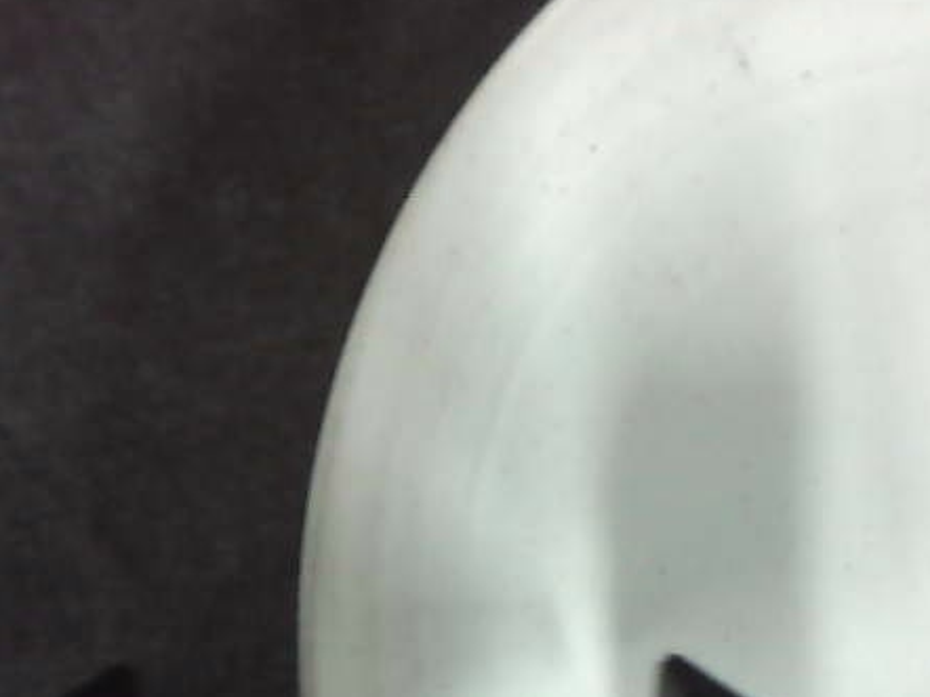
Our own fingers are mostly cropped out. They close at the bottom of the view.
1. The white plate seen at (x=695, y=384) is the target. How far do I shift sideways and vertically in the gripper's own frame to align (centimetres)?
To line the gripper up with the white plate seen at (x=695, y=384) in its own frame, it should move 4.1 centimetres right and 3.3 centimetres up.
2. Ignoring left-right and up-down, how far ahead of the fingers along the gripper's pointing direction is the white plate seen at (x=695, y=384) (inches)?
1.1 inches more.
